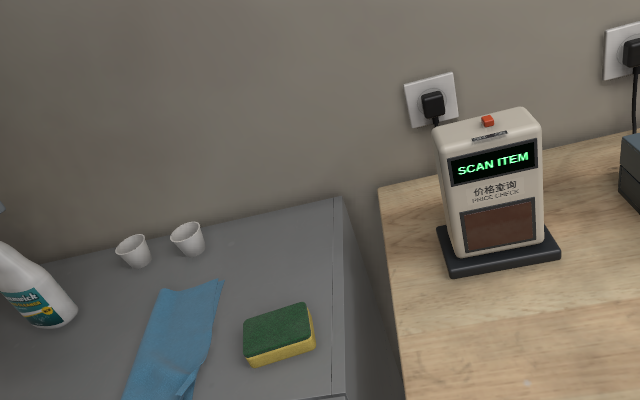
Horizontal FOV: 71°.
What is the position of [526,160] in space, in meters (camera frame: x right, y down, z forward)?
(0.247, -0.047, 0.532)

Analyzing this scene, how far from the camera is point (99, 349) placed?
0.727 m

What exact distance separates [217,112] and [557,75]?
587 mm

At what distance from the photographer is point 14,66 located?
766mm

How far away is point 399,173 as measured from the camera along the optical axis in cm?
86.1

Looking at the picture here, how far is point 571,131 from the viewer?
2.629ft

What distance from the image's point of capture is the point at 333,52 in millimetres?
736

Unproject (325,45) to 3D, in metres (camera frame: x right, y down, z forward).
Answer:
(0.009, -0.253, 0.730)

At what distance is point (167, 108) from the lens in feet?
2.628

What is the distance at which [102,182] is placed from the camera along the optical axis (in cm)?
89.5

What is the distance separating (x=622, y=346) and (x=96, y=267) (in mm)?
921

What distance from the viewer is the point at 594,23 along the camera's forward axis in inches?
27.49

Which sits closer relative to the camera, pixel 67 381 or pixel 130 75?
pixel 67 381

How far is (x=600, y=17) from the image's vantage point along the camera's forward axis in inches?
27.28

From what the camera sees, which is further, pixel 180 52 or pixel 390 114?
pixel 390 114

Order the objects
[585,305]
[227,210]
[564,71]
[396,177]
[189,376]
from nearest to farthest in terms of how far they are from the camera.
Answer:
1. [585,305]
2. [189,376]
3. [564,71]
4. [396,177]
5. [227,210]

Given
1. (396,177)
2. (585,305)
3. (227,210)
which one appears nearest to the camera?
(585,305)

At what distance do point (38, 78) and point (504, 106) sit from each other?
0.815 metres

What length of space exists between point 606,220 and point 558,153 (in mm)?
197

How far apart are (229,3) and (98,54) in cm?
24.5

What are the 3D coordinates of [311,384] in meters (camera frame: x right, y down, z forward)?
(-0.011, 0.231, 0.558)

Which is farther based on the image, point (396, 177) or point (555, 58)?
point (396, 177)

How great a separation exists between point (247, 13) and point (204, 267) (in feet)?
1.474
